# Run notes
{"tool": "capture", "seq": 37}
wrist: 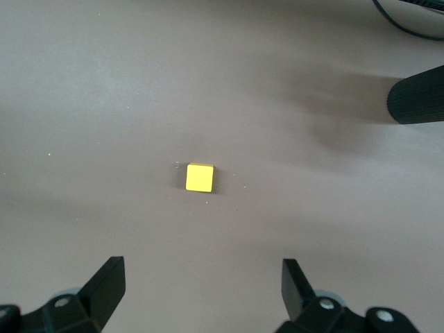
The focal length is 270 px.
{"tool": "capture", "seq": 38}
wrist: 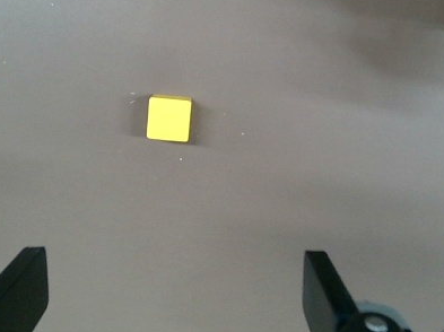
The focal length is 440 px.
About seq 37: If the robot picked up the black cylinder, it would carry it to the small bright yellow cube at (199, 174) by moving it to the left in the frame.
